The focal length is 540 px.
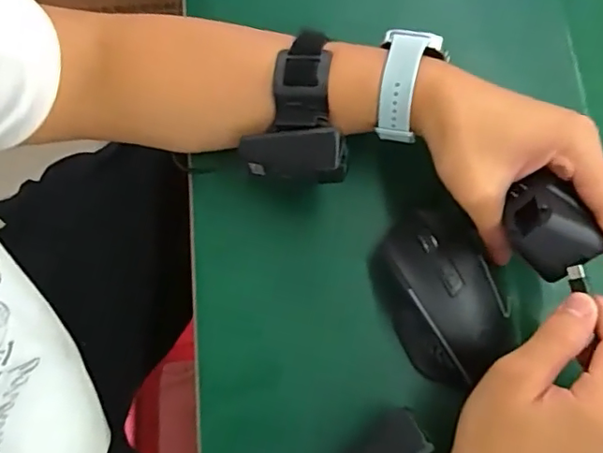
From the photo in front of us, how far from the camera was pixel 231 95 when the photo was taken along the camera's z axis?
36.3 cm

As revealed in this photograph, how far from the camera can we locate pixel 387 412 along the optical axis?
35.0 cm

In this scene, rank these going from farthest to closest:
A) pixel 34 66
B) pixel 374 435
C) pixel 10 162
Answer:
pixel 10 162 → pixel 374 435 → pixel 34 66

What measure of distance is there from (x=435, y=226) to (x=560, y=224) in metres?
0.093

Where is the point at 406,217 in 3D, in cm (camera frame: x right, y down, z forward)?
(7.2, -0.6, 37.2)

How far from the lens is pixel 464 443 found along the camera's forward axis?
290 mm

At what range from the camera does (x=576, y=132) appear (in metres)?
0.300

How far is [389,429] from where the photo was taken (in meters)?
0.345

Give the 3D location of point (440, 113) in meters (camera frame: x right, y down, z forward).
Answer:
(0.082, -0.067, 0.321)

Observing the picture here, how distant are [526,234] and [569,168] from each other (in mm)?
44

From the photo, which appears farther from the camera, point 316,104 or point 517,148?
point 316,104

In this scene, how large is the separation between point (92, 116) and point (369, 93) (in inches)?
7.30

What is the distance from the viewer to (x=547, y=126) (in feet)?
0.999

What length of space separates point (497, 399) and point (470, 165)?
0.129 m

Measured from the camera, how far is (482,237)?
1.114 ft

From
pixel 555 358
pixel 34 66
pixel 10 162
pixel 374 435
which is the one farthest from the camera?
pixel 10 162

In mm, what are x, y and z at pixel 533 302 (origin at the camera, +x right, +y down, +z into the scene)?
(150, 49, 352)

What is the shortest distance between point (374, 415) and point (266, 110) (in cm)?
21.1

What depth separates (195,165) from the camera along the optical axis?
1.333ft

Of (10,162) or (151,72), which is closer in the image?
(151,72)

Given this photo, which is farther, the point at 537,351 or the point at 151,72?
the point at 151,72

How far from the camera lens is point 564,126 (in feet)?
0.993

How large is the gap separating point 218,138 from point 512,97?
0.193 meters
